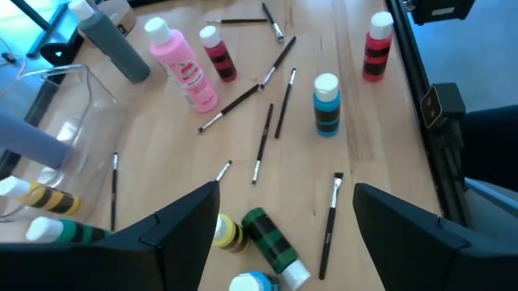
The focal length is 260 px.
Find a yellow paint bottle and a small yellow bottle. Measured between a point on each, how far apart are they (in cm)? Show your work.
Yellow paint bottle: at (231, 238), depth ≈ 27.8 cm
Small yellow bottle: at (33, 194), depth ≈ 36.2 cm
Offset across the image ≈ 28.7 cm
Depth offset = 36.2 - 27.8 = 8.4 cm
Straight-line distance = √(offset across the image² + depth offset²) = √(28.7² + 8.4²) = 29.9 cm
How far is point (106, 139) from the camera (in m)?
0.48
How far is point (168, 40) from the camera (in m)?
0.34
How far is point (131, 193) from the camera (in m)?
0.41
